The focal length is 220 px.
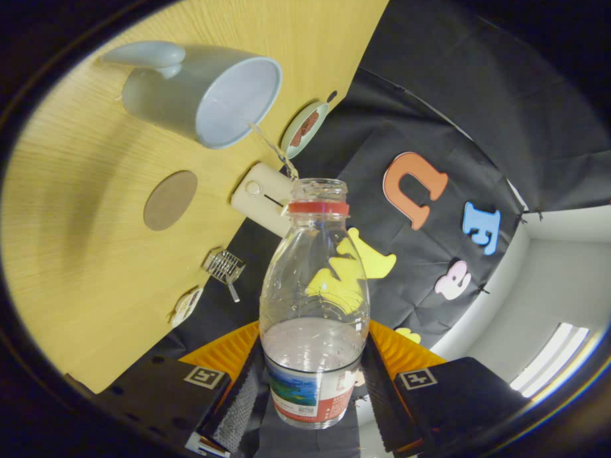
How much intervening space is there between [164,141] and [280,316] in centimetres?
23.1

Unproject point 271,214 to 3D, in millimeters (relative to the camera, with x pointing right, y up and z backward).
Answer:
(-72, 35, -455)

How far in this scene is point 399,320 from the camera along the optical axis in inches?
38.42

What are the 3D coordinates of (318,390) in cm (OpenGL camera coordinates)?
(0.6, -9.9, -8.5)

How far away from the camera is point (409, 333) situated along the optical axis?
1001mm

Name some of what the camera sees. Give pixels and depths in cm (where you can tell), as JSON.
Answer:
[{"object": "white wall", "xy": [572, 270]}, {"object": "bright light strip", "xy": [556, 364]}, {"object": "cup", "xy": [201, 91], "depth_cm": 8.8}, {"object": "wooden table", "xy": [83, 270]}, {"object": "round coaster", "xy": [169, 200], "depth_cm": 26.7}, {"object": "clear bottle", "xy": [312, 302]}]

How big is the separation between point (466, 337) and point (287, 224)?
172.5 cm

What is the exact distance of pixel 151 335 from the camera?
431 mm

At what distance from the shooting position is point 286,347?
90 millimetres

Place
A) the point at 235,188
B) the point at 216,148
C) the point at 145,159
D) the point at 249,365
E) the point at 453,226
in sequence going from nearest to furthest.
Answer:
1. the point at 249,365
2. the point at 216,148
3. the point at 145,159
4. the point at 235,188
5. the point at 453,226

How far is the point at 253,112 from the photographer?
0.148 m

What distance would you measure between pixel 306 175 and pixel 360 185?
0.219 metres

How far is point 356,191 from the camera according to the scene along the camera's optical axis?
0.827 meters

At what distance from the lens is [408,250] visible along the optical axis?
90.6 cm

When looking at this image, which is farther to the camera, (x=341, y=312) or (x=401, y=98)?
(x=401, y=98)

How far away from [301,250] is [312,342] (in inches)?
1.99

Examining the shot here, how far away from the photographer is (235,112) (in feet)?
0.428

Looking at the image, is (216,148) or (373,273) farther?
(373,273)
